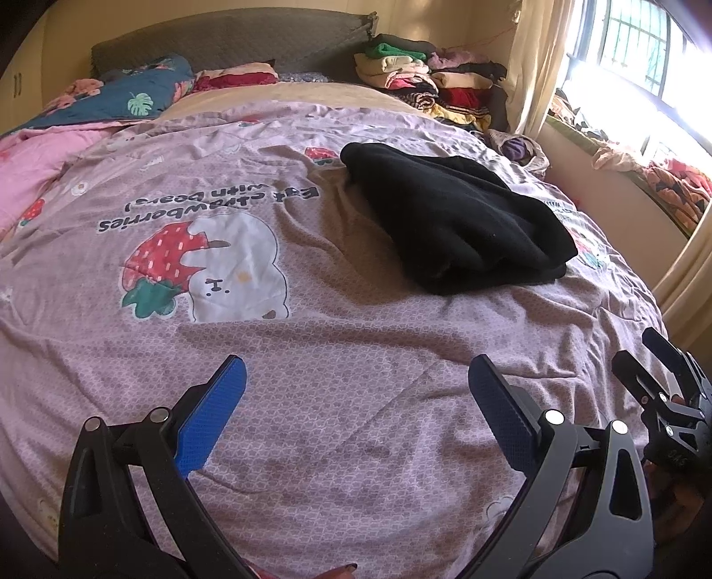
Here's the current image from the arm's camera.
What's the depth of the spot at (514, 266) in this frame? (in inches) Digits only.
8.2
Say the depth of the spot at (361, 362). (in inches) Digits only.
6.1
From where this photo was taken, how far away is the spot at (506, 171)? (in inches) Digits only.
19.7
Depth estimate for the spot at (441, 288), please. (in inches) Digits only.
8.1
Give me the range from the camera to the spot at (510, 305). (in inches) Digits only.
8.1
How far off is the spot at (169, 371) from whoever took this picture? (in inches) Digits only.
5.0
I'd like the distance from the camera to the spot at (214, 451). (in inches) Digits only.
4.1
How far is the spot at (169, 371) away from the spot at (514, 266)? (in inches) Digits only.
10.5
